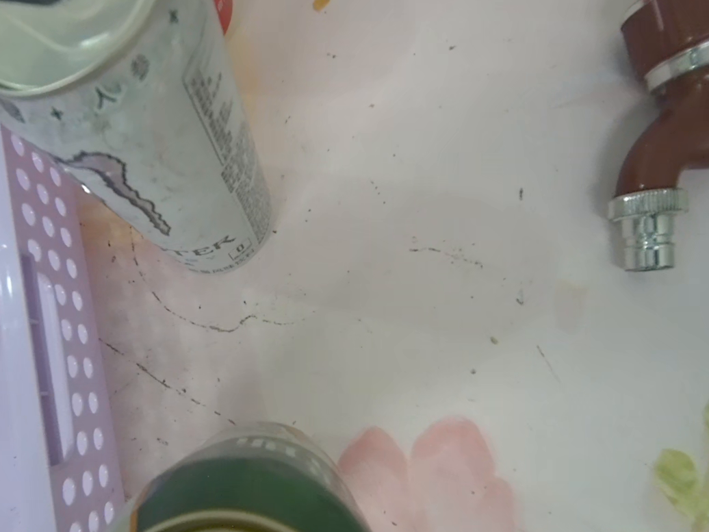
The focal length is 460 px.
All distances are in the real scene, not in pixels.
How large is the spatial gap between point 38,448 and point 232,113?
4.38 inches

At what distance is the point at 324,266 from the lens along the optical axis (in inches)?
8.75

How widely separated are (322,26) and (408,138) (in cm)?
7.2

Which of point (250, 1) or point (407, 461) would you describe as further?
point (250, 1)

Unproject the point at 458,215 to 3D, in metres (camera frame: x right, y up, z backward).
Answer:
(0.043, 0.020, -0.232)

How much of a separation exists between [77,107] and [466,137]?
0.19 meters

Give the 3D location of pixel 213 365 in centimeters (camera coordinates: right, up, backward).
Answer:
(-6.7, -4.4, -20.8)

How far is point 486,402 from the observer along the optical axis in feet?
0.70

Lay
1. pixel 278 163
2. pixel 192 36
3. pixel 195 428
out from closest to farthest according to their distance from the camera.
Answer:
pixel 192 36
pixel 195 428
pixel 278 163

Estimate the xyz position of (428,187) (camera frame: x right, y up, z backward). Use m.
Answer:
(0.030, 0.033, -0.234)

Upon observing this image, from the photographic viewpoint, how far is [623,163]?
0.23 meters

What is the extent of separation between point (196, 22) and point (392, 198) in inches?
5.71

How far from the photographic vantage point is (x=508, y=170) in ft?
0.78

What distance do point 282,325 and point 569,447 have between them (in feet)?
0.42

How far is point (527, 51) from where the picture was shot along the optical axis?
0.822ft

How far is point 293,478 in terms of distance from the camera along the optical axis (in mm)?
85

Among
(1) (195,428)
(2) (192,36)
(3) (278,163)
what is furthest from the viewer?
(3) (278,163)

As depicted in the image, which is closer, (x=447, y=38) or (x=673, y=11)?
(x=673, y=11)

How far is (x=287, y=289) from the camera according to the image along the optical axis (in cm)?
21.9

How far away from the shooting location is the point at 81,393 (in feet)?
0.55

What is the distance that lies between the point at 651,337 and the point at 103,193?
0.720 feet

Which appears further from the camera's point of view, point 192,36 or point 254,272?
point 254,272

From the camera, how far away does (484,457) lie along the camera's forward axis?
209 millimetres
